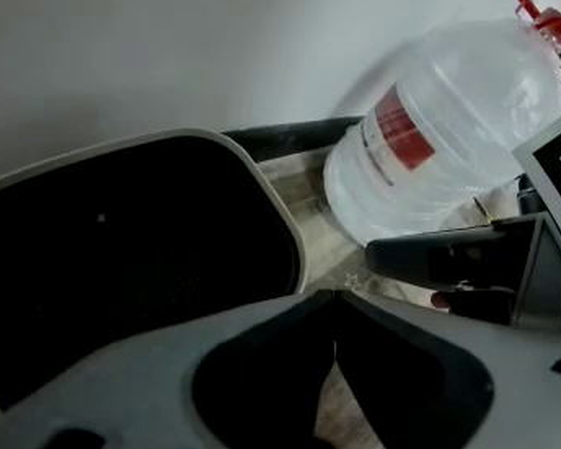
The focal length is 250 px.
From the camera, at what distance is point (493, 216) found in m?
0.84

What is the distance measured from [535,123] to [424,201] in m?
0.20

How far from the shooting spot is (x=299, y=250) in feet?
0.68

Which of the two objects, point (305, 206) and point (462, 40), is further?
point (305, 206)

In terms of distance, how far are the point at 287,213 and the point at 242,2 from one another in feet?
0.65

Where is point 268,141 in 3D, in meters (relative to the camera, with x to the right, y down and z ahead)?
(-0.024, -0.142, 0.411)

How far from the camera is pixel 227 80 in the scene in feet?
0.84

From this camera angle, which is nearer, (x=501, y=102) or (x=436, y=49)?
(x=501, y=102)

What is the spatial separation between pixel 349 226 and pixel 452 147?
231 millimetres

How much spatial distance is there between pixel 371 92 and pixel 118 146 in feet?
1.47

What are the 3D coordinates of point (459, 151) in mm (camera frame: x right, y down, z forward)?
(237, -91, 265)

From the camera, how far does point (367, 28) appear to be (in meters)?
0.26

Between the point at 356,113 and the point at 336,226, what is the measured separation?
0.823 feet

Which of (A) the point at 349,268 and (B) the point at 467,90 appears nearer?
(B) the point at 467,90

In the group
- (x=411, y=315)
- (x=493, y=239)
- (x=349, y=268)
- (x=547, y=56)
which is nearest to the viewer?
(x=411, y=315)

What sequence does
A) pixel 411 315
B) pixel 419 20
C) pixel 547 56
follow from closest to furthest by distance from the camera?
pixel 411 315 < pixel 547 56 < pixel 419 20

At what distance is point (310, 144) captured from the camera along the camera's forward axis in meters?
0.51

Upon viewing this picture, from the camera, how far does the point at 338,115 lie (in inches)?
17.83

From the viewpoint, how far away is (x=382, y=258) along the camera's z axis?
17.2 centimetres

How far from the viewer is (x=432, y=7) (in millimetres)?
253

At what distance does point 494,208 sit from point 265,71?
1.20 meters

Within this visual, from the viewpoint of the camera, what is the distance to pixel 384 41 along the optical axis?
298 millimetres

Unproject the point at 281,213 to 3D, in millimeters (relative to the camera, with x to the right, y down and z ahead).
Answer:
(0, -10, 214)
